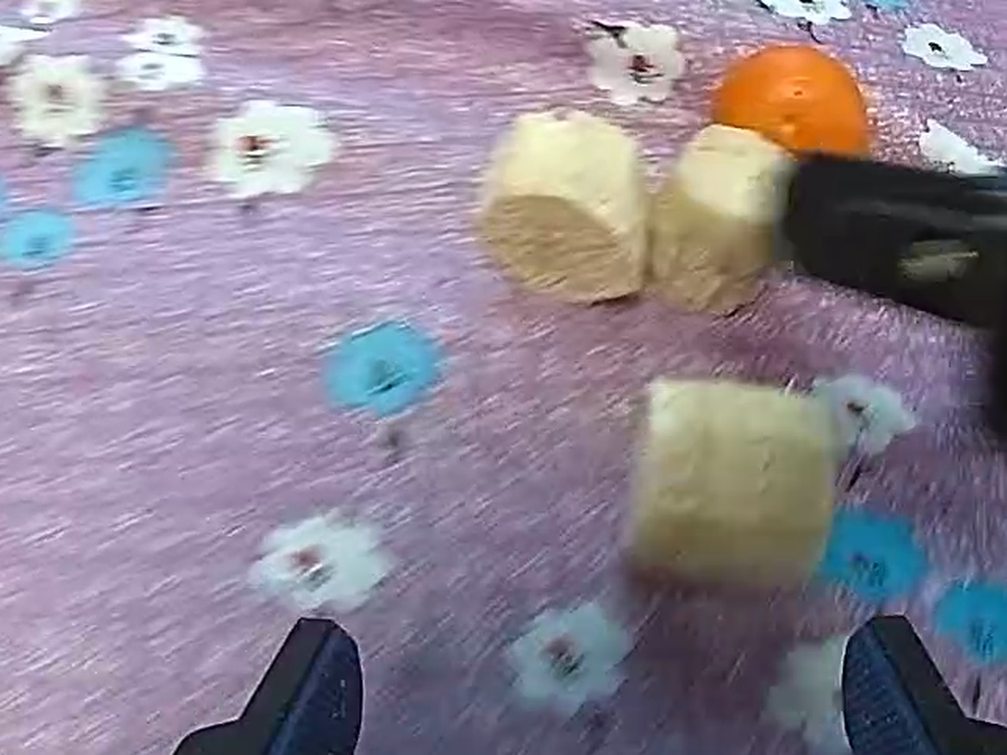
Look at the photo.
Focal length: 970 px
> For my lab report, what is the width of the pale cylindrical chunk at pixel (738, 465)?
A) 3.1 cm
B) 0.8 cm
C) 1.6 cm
A) 3.1 cm
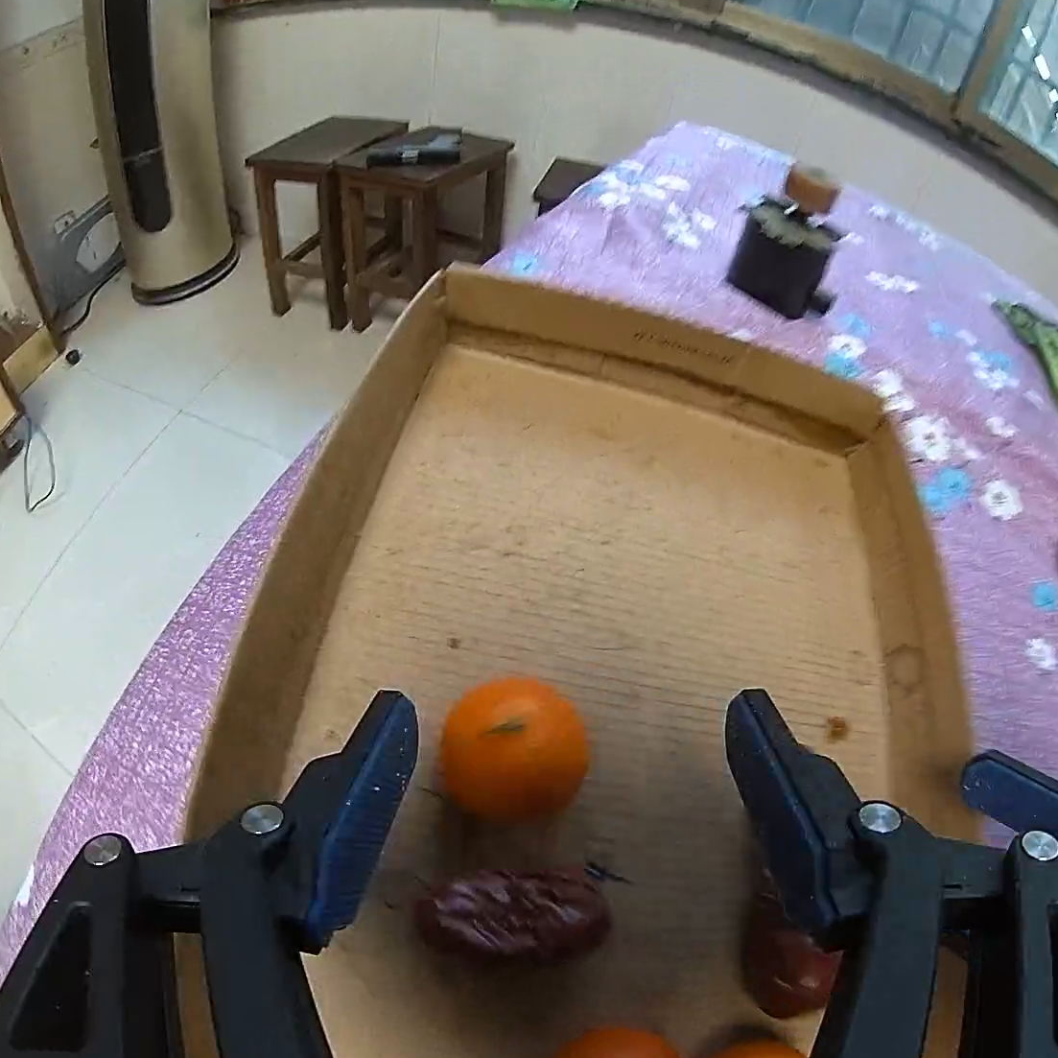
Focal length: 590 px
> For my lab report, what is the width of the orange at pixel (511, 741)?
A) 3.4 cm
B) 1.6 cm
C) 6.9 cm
A) 3.4 cm
